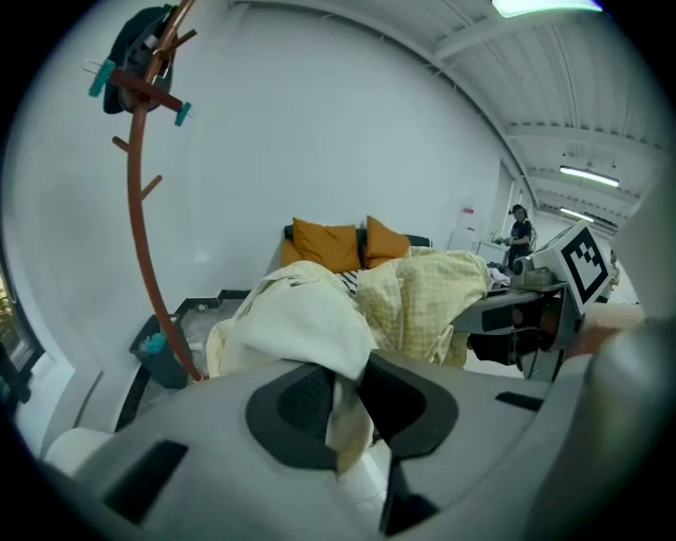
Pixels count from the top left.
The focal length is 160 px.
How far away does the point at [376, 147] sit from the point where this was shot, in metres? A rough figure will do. around 1.10 metres
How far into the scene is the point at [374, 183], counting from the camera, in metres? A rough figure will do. around 1.22 metres
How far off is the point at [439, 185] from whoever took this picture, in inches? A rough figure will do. around 58 inches
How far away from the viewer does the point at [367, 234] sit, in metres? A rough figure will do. around 1.26 metres
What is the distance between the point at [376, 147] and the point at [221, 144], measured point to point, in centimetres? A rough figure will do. around 114 centimetres
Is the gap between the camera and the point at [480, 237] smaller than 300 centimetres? yes
